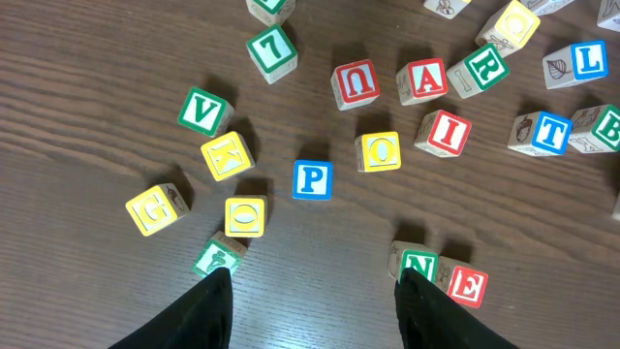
If paint floods the photo upward from the bottom, does the yellow cube at x=158, y=206 stay clear of it longer than the green-topped cube at x=272, y=49?
a: yes
b: no
b
Tearing strips off a print of this image starting at its bottom, which of the yellow-topped end cube at x=246, y=207 or the green-topped cube at x=272, y=49 is torn away first?
a: the yellow-topped end cube
b: the green-topped cube
a
To have a horizontal scan of the image reach the yellow cube at x=158, y=206 before the green-topped cube at x=272, y=49, should it begin at the left or right edge?
a: right
b: left
b
If the wrist rolled 180 degrees so the camera is upside down, would the green-topped cube at x=272, y=49 show up to the left or right of the yellow cube at x=158, y=206?
a: left
b: right
a
